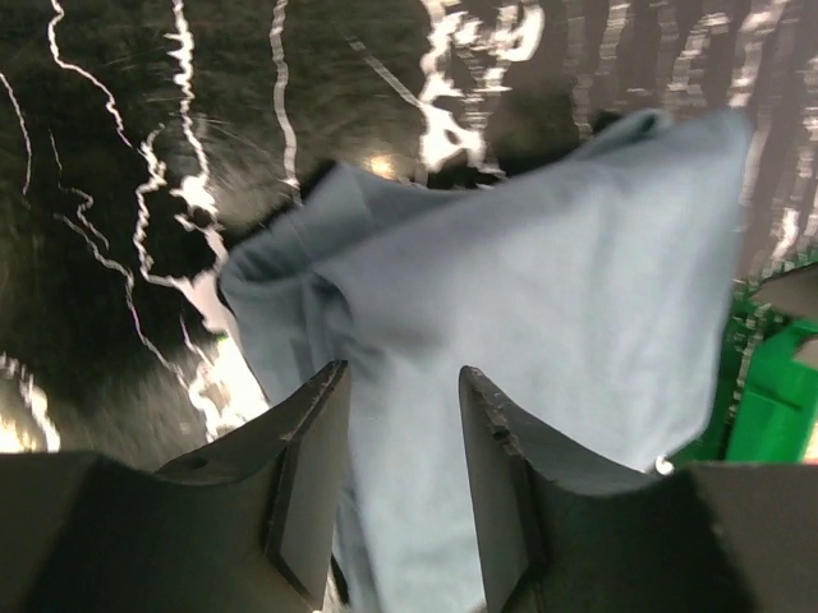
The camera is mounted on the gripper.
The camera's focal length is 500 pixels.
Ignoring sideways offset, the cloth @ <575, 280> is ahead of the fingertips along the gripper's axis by 2.3in.
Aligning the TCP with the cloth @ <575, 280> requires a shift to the right.
